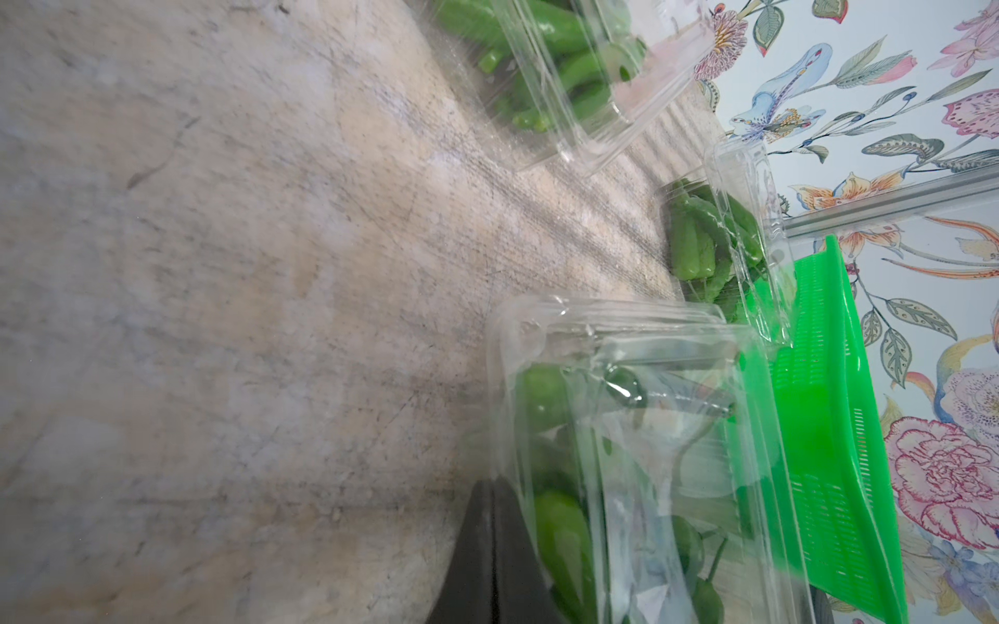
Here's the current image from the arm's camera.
The separation between the fingertips and the green basket at [823, 391] measures 0.312 metres.
